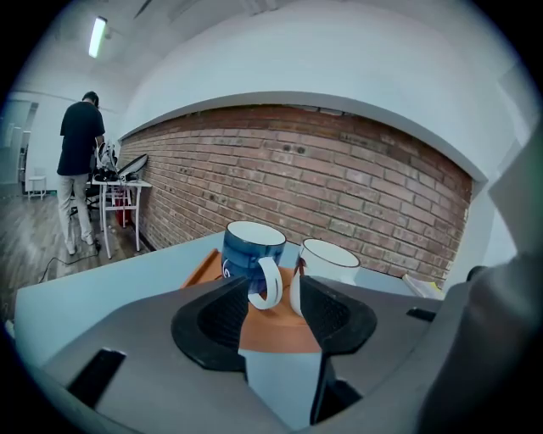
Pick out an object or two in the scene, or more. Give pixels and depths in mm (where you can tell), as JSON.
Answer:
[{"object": "blue cup", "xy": [250, 250], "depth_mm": 121}, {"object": "person", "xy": [80, 161]}, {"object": "white cup", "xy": [330, 259]}]

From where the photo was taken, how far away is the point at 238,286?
8.1 cm

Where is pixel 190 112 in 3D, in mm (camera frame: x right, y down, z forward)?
(-619, -782, 699)

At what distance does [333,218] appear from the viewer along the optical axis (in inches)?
20.91

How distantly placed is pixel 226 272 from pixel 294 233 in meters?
0.480

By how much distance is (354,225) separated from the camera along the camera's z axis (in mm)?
504

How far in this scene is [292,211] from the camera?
586 millimetres

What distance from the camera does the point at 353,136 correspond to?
469 millimetres

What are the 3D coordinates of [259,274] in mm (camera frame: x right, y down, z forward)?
(-15, 61, 127)

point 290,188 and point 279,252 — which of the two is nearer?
point 279,252

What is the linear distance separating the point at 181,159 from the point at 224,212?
23.96 inches

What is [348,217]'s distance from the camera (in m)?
0.509

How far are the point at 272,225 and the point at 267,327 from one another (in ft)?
1.661

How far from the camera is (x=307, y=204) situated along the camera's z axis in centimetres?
56.2

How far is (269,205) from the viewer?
62.0 cm

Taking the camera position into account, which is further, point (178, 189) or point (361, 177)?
point (178, 189)

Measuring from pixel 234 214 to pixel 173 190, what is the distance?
64.6cm
